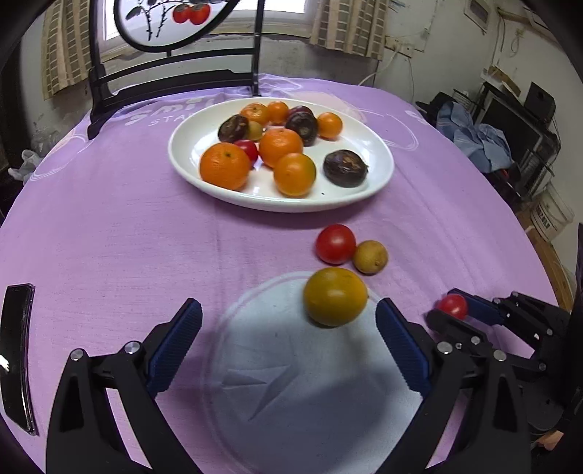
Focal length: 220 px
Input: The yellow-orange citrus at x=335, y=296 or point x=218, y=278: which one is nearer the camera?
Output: The yellow-orange citrus at x=335, y=296
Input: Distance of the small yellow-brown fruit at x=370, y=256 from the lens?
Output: 6.1 in
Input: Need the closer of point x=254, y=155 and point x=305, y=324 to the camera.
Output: Point x=305, y=324
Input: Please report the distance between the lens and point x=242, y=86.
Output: 15.7 in
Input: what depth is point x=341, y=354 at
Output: 5.1 in
